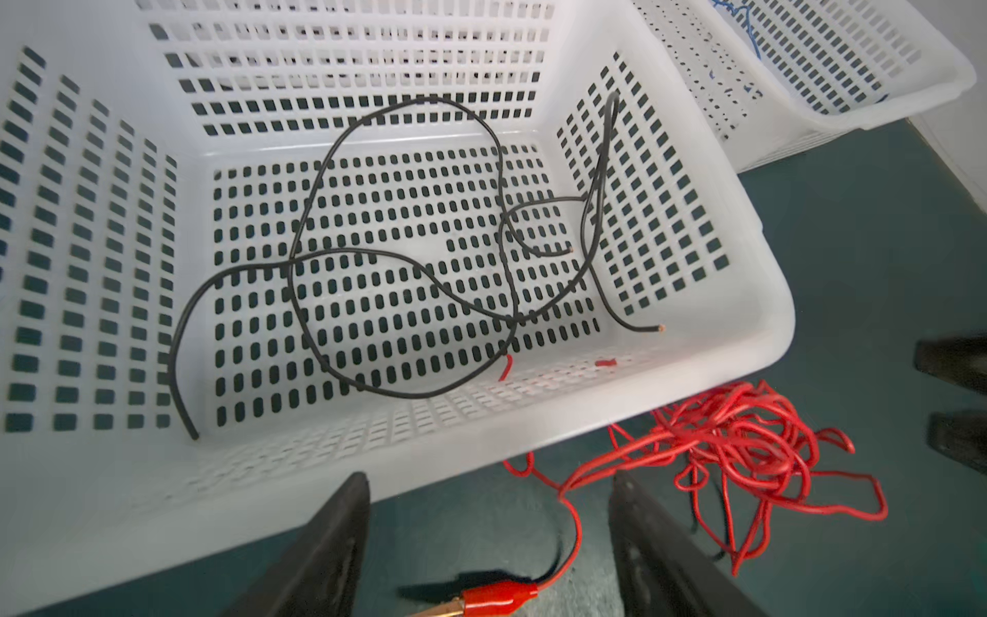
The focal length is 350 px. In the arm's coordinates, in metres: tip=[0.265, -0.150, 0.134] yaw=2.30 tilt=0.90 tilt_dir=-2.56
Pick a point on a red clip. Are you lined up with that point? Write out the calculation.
Red clip: pixel (499, 593)
Going straight down, the gripper lands at: (444, 479)
Offset right in the picture ≈ 0.033 m
Offset up in the picture ≈ -0.052 m
Picture right, in the arm's axes = (cos(yaw), sin(yaw)) = (cos(2.30), sin(2.30)) = (-0.666, 0.746)
Picture up, in the arm's axes = (-sin(yaw), cos(yaw)) = (-0.746, -0.666)
Move = offset right · picture right + offset up · picture up = 0.033 · (-0.666, 0.746) + (-0.052) · (-0.746, -0.666) = (0.017, 0.059) m
New position = tip + move = (0.265, -0.150) + (0.017, 0.059) = (0.282, -0.091) m
Distance to move = √(0.017² + 0.059²) = 0.061 m
Lined up (within 0.02 m)? 0.061 ≥ 0.02, so no
